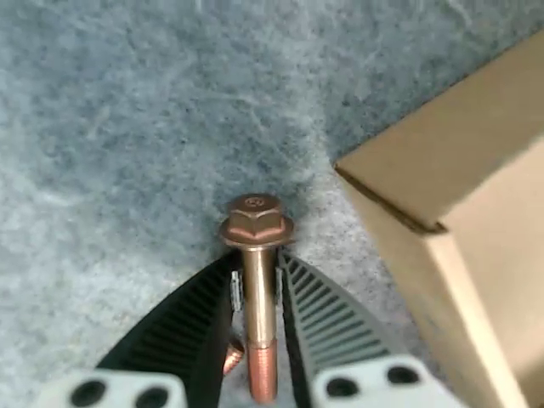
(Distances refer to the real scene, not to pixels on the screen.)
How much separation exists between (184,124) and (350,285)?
0.241ft

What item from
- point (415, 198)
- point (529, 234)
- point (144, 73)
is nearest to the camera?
point (415, 198)

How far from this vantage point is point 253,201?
10.9 cm

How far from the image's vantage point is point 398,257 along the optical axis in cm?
10.1

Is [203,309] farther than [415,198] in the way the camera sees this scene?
Yes

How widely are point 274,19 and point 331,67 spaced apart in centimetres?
1.9

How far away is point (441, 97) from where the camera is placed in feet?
0.362

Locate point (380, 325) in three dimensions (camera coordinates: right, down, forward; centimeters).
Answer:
(2.5, 2.9, 9.1)

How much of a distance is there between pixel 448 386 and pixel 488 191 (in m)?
0.079

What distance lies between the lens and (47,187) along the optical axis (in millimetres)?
103

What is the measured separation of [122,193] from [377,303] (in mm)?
90

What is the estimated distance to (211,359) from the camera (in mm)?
94

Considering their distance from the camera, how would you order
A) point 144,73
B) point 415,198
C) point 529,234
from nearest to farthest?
1. point 415,198
2. point 144,73
3. point 529,234

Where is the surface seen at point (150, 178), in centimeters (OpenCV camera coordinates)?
(-3.4, -0.7, 10.6)

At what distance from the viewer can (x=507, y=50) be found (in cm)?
11.2

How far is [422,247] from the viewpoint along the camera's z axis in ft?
0.242

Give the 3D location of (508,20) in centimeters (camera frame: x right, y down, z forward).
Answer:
(6.7, -5.2, 10.9)

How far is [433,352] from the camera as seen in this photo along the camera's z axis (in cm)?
13.7

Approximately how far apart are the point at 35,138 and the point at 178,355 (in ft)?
0.216

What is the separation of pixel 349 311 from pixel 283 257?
1.07 inches

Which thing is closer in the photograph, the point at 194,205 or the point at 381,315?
the point at 194,205

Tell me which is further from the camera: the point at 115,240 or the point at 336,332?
the point at 115,240

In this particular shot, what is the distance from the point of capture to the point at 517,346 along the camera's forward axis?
144 millimetres
